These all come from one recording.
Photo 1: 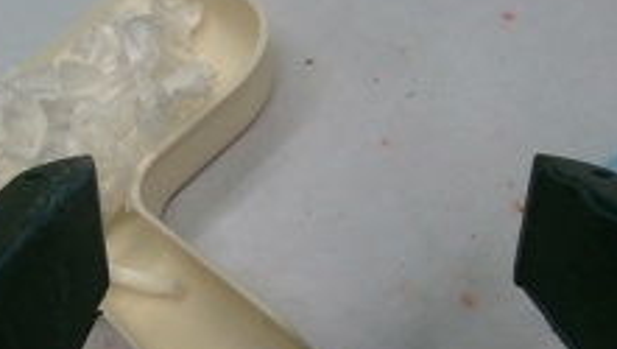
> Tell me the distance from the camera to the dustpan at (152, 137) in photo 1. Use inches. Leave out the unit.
6.4
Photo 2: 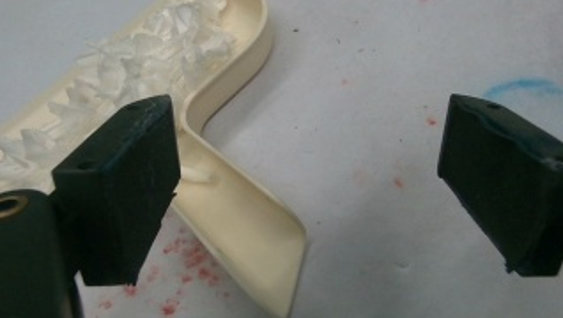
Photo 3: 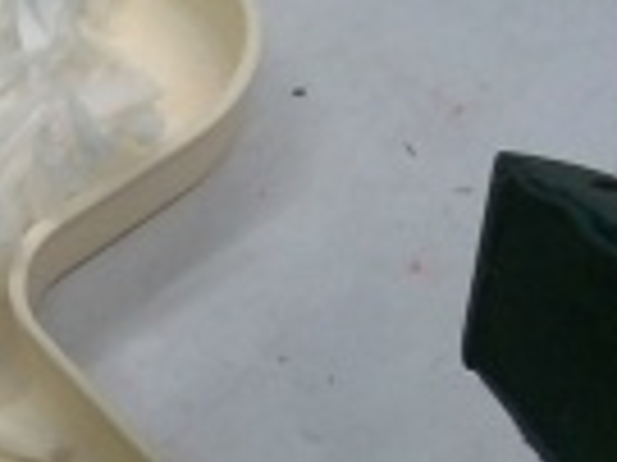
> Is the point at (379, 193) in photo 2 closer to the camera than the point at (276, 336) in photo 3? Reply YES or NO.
YES
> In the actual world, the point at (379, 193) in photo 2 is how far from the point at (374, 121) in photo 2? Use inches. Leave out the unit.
1.3
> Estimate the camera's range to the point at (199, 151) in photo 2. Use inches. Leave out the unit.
6.4
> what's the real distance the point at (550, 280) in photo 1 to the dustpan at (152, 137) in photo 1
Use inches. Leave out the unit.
4.2
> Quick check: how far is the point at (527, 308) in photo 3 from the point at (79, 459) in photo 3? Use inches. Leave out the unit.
3.1
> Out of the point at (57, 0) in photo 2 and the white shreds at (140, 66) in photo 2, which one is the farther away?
point at (57, 0) in photo 2
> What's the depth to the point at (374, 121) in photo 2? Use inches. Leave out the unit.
6.1
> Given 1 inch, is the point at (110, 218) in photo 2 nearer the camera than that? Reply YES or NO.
NO
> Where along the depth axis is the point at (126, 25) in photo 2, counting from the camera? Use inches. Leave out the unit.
9.1
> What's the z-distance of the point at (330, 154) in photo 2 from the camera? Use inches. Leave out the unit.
6.0
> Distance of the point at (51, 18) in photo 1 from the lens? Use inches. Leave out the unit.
9.8
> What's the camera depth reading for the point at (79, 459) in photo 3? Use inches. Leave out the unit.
5.9
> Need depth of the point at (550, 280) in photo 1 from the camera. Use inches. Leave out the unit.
3.9
